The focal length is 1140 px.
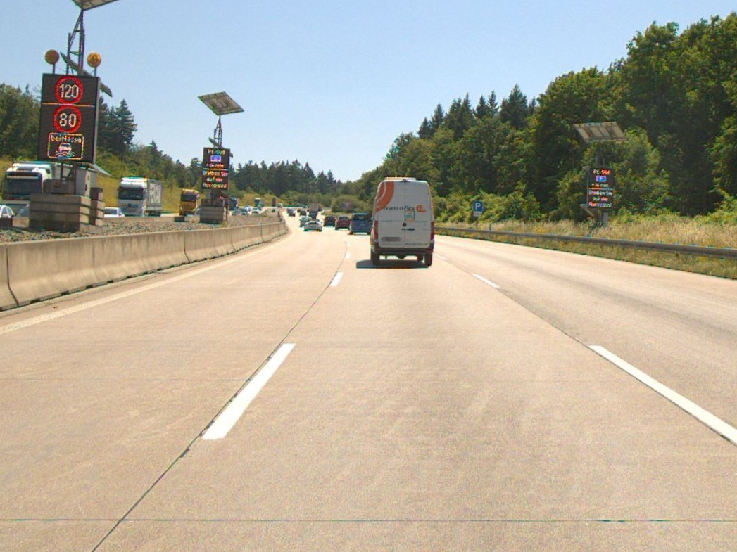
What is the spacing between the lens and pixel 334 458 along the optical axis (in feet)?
24.4

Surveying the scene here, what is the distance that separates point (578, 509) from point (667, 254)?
114 ft

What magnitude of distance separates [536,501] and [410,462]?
117 centimetres

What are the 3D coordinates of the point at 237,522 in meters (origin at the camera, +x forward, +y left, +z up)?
(5.86, 0.66, -1.19)

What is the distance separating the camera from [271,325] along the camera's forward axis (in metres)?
16.3

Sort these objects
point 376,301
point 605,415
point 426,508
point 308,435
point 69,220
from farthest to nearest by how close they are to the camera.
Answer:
point 69,220 → point 376,301 → point 605,415 → point 308,435 → point 426,508

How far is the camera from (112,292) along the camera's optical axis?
77.5 ft

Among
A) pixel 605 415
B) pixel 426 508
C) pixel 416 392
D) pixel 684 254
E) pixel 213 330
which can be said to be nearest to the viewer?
pixel 426 508

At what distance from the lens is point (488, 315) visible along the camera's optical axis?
18.0 meters

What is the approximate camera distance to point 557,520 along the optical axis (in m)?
5.91

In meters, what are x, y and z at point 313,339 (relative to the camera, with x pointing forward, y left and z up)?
(14.63, 0.70, -0.76)

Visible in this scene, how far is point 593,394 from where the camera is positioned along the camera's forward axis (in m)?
10.0

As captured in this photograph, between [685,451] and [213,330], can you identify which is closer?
[685,451]

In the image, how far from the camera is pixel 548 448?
769 cm

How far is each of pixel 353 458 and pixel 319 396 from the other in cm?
262

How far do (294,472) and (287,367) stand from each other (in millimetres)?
4924

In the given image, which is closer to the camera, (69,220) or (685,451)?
(685,451)

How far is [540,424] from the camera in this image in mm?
8646

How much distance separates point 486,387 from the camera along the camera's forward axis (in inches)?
410

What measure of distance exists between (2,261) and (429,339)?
26.1 feet

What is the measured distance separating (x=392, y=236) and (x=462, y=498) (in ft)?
92.3

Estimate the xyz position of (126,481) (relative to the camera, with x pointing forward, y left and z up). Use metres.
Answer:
(6.74, 1.40, -1.13)

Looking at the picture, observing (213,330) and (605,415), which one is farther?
(213,330)
